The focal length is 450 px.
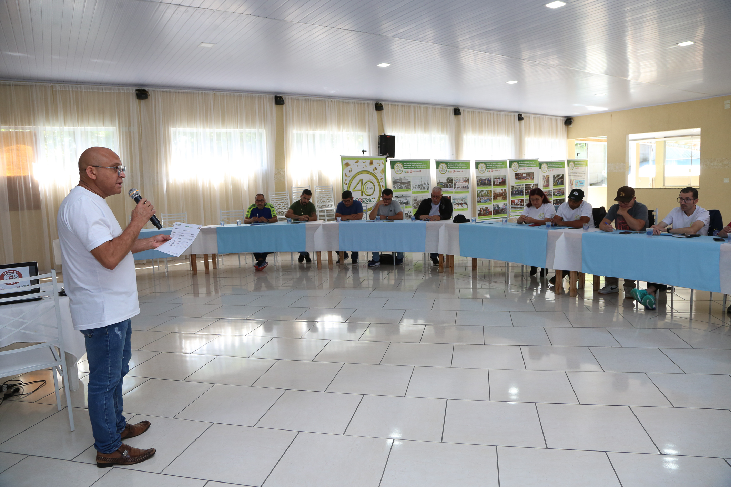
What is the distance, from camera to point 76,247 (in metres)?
1.99

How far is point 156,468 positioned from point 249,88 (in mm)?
7692

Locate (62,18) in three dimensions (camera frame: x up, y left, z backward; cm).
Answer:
(235, 317, -475)

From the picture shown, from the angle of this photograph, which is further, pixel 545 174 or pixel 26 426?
pixel 545 174

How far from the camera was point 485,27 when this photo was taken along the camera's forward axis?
17.7 feet

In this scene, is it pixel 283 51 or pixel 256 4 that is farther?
pixel 283 51

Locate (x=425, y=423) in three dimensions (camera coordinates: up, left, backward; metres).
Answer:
(-0.96, -0.32, -2.43)

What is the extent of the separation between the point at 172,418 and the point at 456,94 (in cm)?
877

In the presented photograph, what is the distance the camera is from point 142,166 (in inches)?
325

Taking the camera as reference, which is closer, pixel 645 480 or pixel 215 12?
pixel 645 480

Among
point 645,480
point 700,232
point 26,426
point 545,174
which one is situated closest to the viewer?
point 645,480

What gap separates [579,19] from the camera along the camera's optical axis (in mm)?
5168

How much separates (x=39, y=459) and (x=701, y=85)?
11.6 metres

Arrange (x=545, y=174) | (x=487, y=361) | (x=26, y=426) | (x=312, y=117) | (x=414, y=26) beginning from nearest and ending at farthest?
(x=26, y=426) → (x=487, y=361) → (x=414, y=26) → (x=312, y=117) → (x=545, y=174)

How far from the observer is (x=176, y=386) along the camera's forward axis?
3039 mm

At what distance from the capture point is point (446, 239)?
6254 mm

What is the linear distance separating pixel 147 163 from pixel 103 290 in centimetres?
704

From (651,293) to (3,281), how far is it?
5.23 metres

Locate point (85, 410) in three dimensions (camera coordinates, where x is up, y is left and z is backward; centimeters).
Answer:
(-102, 172, -279)

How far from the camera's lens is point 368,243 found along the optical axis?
21.6 ft

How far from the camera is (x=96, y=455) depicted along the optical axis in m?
2.25

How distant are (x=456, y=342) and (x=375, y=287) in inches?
86.8

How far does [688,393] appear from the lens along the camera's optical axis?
265 centimetres
